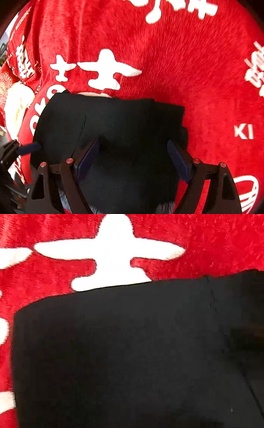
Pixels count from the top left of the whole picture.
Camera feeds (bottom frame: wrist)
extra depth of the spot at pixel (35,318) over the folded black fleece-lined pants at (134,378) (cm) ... 3.1
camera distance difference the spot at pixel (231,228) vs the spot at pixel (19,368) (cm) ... 14.9
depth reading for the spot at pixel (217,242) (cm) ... 29.3
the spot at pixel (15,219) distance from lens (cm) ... 22.1
